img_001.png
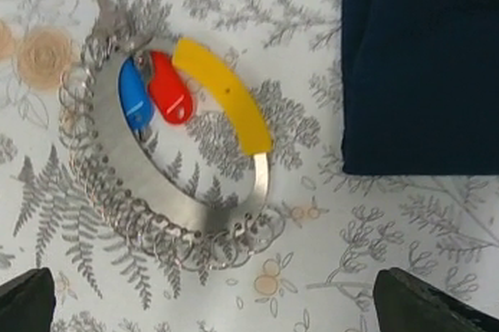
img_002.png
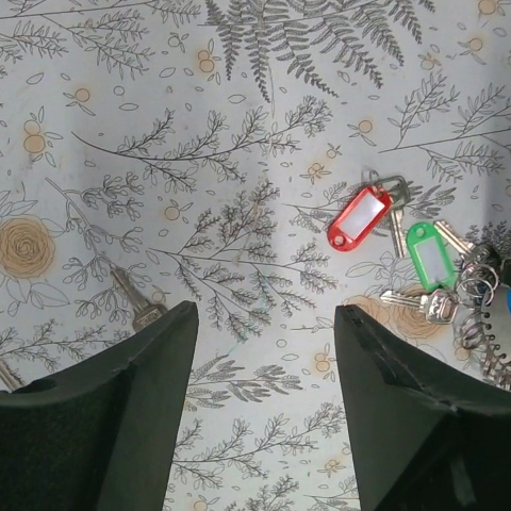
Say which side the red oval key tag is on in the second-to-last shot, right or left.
Left.
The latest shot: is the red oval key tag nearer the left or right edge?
Right.
